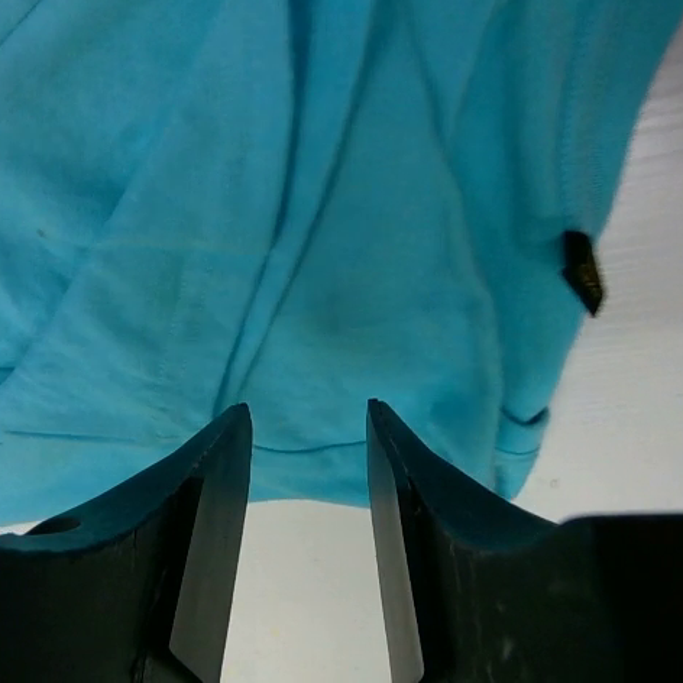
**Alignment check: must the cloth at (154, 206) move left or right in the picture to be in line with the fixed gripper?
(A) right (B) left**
A

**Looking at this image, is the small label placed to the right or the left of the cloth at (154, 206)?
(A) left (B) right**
B

